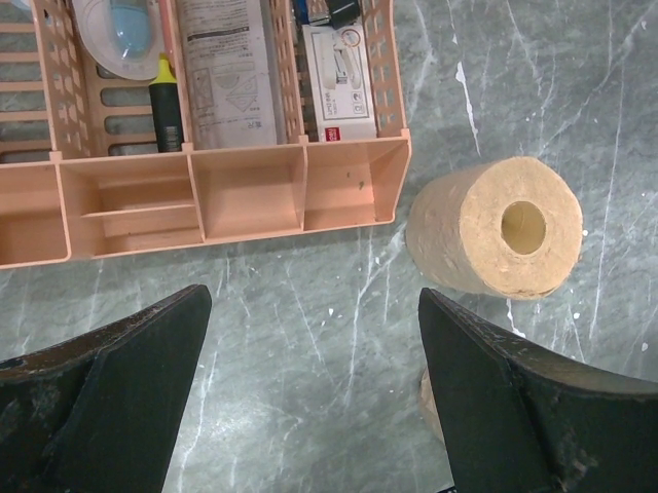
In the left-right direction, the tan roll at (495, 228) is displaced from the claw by 12.4 cm right.
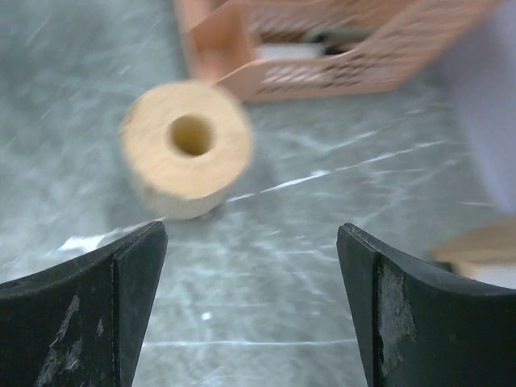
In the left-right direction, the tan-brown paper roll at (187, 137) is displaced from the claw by 7.0 cm left.
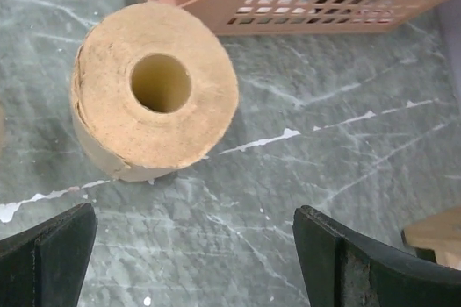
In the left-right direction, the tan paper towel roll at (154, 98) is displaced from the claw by 3.8 cm left.
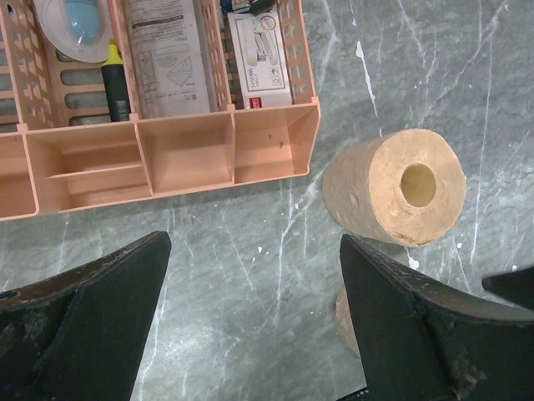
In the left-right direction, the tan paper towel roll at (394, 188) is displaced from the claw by 11.6 cm right.
